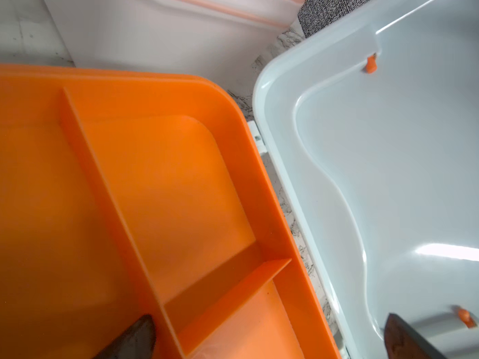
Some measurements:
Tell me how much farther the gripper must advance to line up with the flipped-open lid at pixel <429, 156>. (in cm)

Roughly 9.3 cm

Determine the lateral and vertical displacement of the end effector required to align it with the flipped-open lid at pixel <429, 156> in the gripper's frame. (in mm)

Right by 116 mm and up by 39 mm

